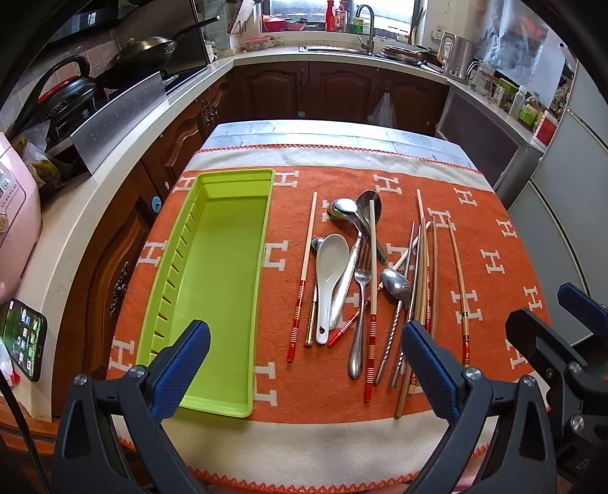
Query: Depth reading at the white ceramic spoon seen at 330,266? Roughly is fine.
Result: about 267 millimeters
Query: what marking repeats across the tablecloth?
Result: A white letter H repeats across it.
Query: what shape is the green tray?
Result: It's a long rectangle with raised sides.
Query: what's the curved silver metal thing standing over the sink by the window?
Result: That's a faucet.
